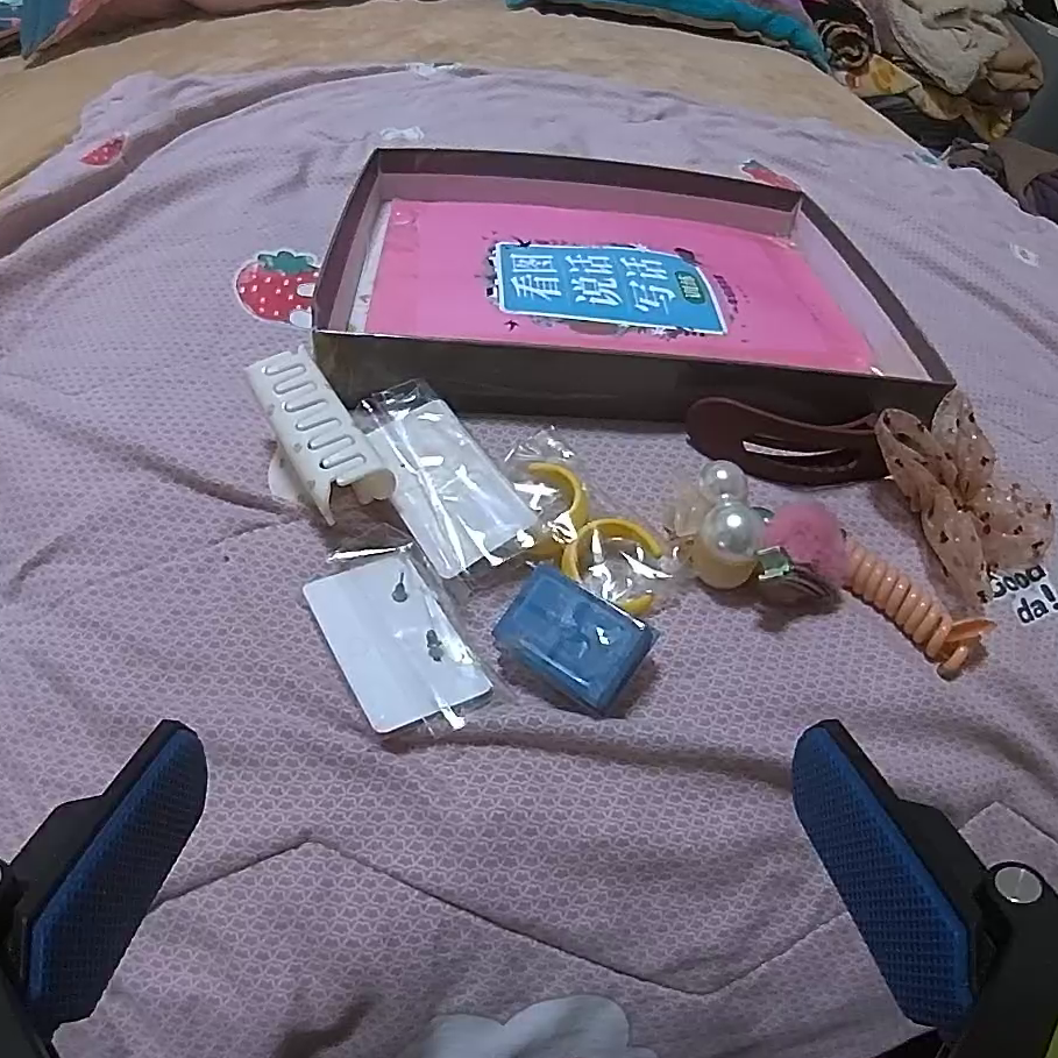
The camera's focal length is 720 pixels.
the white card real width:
4.0 cm
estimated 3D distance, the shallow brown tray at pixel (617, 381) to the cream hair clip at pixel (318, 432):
12.4 cm
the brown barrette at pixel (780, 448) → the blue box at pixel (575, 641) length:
14.1 cm
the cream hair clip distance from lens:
24.6 cm
